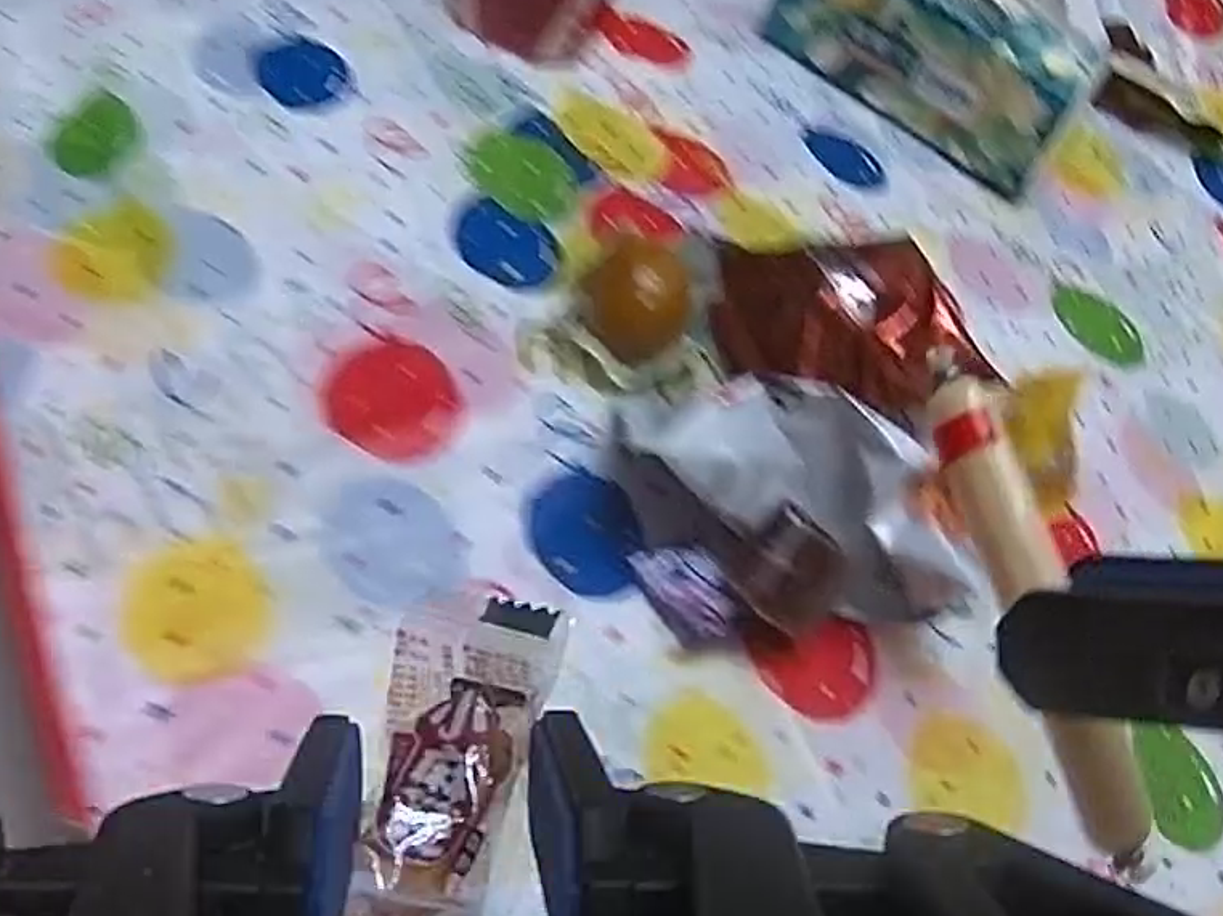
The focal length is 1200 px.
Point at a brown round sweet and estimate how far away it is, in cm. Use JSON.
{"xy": [641, 286], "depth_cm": 39.0}
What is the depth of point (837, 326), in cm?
37.8
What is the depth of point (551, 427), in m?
0.375
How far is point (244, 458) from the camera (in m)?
0.346
